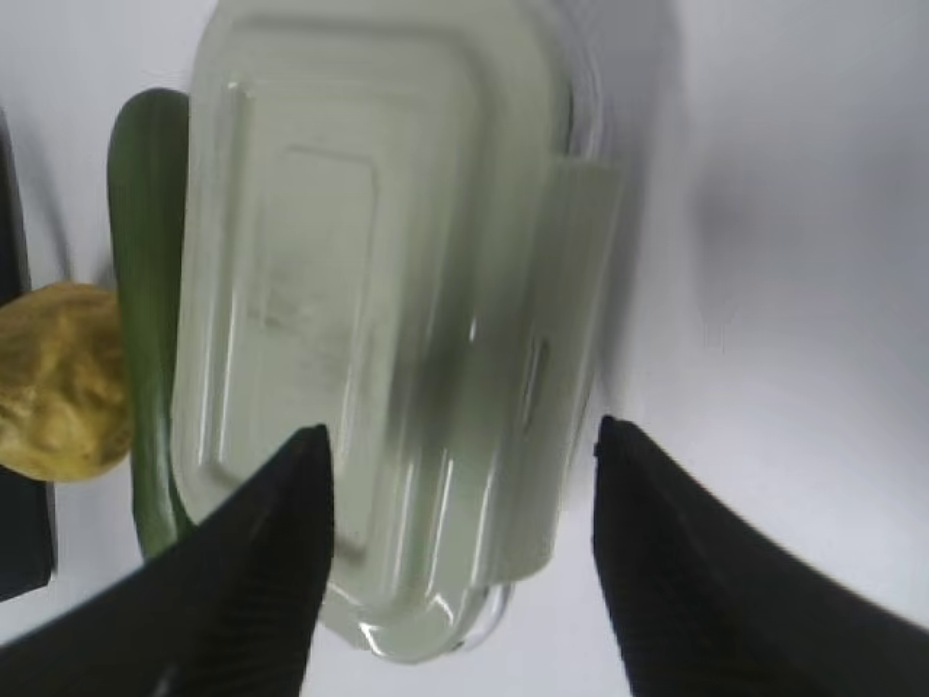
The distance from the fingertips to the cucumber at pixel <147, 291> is 14.7 centimeters.
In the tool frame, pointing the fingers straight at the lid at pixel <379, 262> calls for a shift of 1.6 centimeters to the left and 2.5 centimeters up.
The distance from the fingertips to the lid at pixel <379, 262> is 4.6 centimeters.
